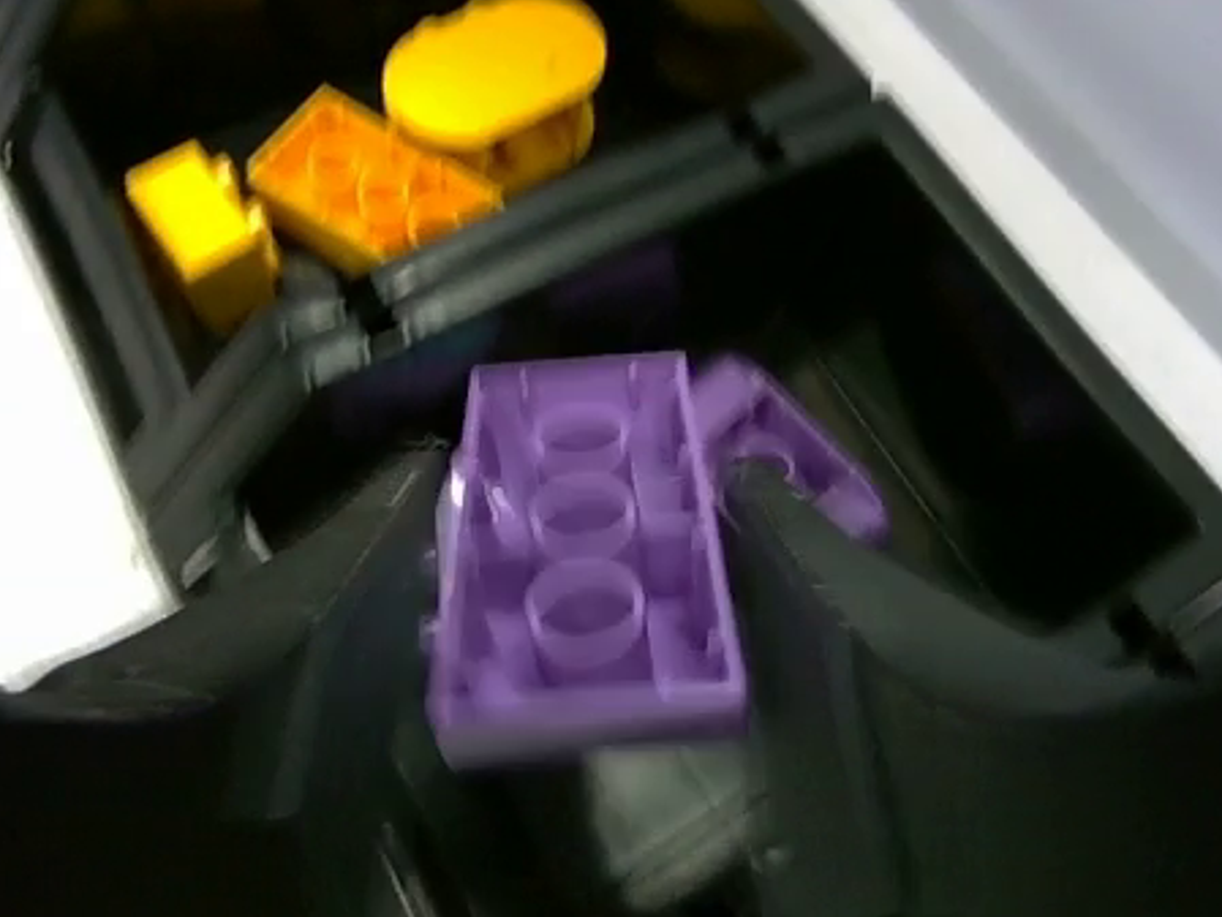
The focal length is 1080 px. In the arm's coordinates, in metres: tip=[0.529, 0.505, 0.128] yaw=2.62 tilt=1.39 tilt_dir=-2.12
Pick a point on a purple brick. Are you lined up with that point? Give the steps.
Purple brick: pixel (583, 632)
Where the gripper would land if lowered straight down: (579, 477)
Offset right in the picture ≈ -0.001 m
Offset up in the picture ≈ -0.025 m
Picture right, in the arm's axes = (cos(yaw), sin(yaw)) = (cos(2.62), sin(2.62)) = (-0.867, 0.498)
Picture up, in the arm's axes = (-sin(yaw), cos(yaw)) = (-0.498, -0.867)
Move = offset right × picture right + offset up × picture up = -0.001 × (-0.867, 0.498) + (-0.025) × (-0.498, -0.867) = (0.013, 0.021) m
New position = tip + move = (0.529, 0.505) + (0.013, 0.021) = (0.542, 0.526) m
Distance to move = √(0.013² + 0.021²) = 0.025 m
Lined up (within 0.02 m)? 0.025 ≥ 0.02, so no
